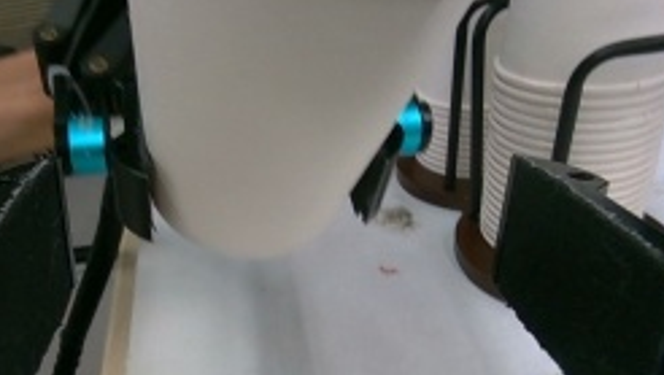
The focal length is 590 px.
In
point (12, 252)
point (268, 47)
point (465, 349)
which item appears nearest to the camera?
point (12, 252)

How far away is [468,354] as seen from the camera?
0.280 meters

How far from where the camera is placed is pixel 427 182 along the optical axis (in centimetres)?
40.3

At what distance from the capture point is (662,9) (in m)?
0.261

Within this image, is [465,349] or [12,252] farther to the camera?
[465,349]

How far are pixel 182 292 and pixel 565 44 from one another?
0.227 m

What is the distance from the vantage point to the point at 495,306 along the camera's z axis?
307mm

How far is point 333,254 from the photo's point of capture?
13.93 inches

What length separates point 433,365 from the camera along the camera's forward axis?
0.274 meters

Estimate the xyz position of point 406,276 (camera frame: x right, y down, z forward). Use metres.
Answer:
(0.040, 0.050, 0.333)

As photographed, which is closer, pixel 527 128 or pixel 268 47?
pixel 268 47

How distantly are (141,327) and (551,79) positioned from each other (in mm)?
234

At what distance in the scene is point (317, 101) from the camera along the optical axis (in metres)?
0.124

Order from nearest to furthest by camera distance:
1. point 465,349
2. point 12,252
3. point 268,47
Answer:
point 12,252 < point 268,47 < point 465,349

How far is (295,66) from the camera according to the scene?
117 mm

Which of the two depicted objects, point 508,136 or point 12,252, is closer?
point 12,252

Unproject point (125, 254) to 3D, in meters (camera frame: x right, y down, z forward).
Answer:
(-0.135, 0.044, 0.366)

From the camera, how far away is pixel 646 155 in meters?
0.289

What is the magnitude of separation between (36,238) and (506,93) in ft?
0.809

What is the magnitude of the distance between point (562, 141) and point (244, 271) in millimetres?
182

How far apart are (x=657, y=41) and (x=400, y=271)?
0.526 ft

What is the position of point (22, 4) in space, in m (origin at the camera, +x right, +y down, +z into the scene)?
(-1.240, -0.745, 2.236)

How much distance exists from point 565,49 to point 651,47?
1.28 inches
